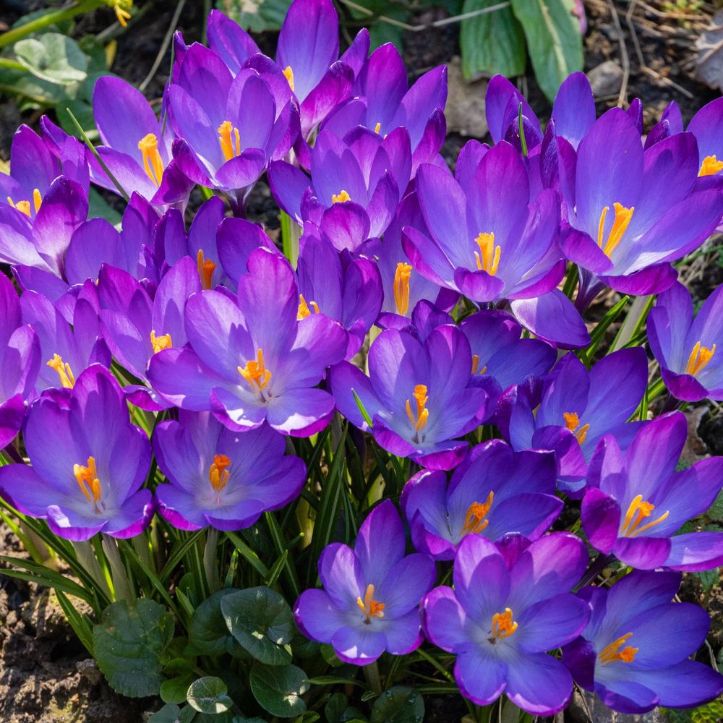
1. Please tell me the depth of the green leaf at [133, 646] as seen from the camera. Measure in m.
It's about 0.489 meters away.
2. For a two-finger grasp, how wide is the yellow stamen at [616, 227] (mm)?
Around 9 millimeters, I'd say.
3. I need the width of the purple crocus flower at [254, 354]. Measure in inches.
About 2.6 inches across.
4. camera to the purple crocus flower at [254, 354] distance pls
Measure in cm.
It's roughly 47.1 centimeters from the lens.
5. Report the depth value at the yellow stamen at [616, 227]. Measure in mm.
The camera is 495 millimeters from the yellow stamen at [616, 227].
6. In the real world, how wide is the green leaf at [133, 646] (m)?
That'd be about 0.033 meters.
